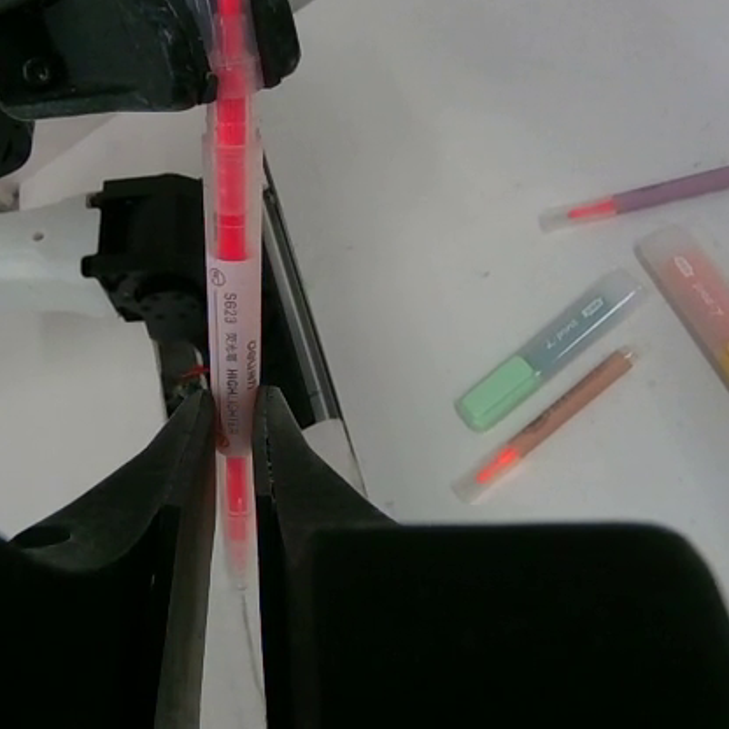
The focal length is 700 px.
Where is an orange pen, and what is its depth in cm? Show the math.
Location: (552, 423)
Edges: (460, 495), (630, 354)
Size in pixels = sqrt((630 - 460)**2 + (495 - 354)**2) = 221 px
Actual size ~ 11.8 cm
Distance = focal length * actual size / size in pixels = 700 * 11.8 / 221 = 37.4 cm
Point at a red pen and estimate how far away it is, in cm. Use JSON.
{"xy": [230, 265], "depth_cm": 12.5}
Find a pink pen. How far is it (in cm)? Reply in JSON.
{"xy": [658, 193], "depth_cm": 38.5}
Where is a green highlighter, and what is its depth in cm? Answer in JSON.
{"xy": [552, 351], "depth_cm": 37.8}
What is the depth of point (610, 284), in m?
0.379
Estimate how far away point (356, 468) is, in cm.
42.5
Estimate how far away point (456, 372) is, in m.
0.412
